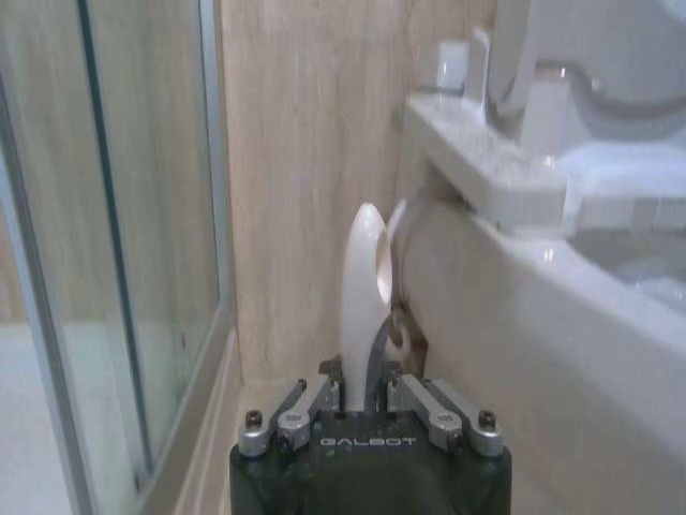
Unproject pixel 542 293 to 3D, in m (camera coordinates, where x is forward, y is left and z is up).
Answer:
(0.354, -0.200, -0.024)

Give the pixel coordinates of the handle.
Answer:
(362, 300)

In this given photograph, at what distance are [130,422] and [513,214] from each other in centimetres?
40.7

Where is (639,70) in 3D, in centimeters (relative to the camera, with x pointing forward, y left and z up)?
(39.9, -33.8, 16.6)

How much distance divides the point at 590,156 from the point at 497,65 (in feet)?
0.492

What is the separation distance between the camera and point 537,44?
15.38 inches

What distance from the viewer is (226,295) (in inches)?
28.04

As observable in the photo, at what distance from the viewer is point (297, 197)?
2.338 feet

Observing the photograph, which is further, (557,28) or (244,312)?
(244,312)

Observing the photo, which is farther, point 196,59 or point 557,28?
point 196,59

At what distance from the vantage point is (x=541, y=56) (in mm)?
397

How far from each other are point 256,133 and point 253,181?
0.230 feet

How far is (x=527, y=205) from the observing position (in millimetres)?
272

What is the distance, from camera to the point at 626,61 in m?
0.397

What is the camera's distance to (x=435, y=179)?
0.533m

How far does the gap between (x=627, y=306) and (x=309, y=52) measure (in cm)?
58.8

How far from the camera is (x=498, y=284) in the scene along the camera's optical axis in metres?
0.412

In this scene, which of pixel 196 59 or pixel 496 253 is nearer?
pixel 496 253
